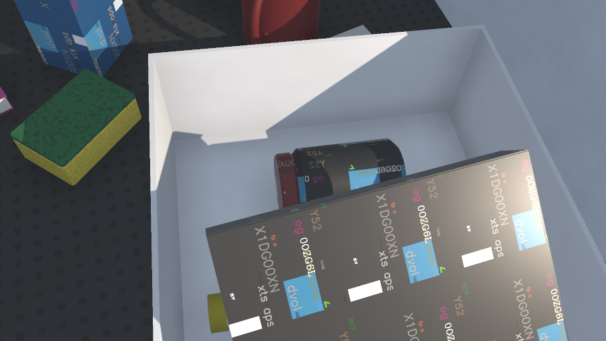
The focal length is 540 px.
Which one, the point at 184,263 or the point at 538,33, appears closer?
the point at 184,263

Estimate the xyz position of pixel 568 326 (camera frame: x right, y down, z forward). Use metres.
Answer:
(0.201, 0.118, 0.412)

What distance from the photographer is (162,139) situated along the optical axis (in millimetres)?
454

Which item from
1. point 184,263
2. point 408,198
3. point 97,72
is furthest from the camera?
point 97,72

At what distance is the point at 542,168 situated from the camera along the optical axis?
423 mm

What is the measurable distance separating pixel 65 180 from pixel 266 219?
29.7cm

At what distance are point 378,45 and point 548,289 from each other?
0.836 ft

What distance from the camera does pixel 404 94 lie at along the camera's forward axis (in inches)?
21.80

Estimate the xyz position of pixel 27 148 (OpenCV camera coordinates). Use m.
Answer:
(-0.257, -0.021, 0.507)

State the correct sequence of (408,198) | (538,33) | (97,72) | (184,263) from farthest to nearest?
1. (538,33)
2. (97,72)
3. (184,263)
4. (408,198)

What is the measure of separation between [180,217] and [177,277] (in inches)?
2.91

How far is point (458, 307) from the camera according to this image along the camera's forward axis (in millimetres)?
327

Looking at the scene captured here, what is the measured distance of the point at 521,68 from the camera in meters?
0.814

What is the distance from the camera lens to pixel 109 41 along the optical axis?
590 millimetres

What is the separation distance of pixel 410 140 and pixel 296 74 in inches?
5.74

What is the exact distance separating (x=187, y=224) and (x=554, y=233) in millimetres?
311

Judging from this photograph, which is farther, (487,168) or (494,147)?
(494,147)

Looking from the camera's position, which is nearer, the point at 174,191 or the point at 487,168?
the point at 487,168

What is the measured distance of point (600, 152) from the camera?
0.695 metres

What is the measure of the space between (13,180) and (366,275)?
0.380 metres

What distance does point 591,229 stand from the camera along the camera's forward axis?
743 millimetres

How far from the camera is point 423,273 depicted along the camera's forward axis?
322 millimetres

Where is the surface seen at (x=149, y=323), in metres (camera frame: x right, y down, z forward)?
(-0.128, 0.127, 0.452)
